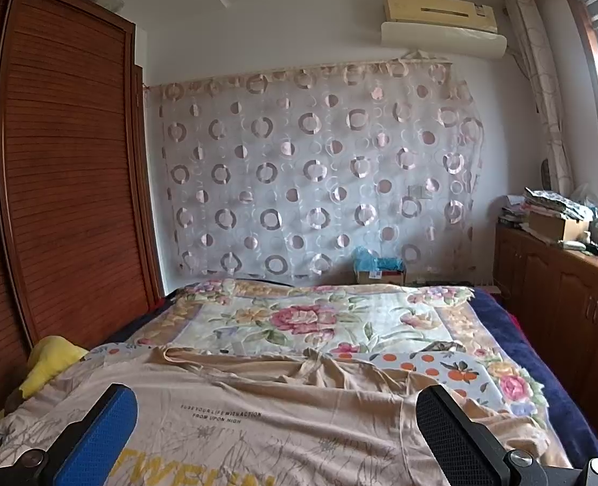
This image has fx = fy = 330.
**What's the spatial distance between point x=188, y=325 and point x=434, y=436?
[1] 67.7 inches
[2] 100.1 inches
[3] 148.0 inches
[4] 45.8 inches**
4

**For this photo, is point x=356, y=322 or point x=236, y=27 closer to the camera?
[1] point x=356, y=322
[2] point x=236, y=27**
1

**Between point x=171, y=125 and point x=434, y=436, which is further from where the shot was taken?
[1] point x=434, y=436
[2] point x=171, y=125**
2

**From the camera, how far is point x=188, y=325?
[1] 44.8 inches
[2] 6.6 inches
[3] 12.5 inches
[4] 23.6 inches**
1

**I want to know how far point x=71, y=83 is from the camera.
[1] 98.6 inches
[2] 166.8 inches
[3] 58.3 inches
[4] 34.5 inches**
4

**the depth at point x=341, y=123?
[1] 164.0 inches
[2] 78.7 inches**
2

